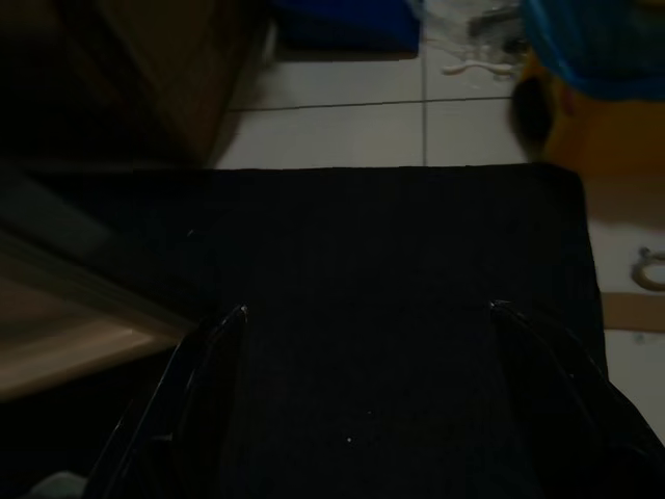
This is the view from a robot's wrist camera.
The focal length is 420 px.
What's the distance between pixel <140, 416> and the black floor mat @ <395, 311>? Around 0.516 metres
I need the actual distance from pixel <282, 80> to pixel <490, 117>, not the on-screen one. Around 0.391 metres
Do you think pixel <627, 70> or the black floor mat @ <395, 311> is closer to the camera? Pixel <627, 70>
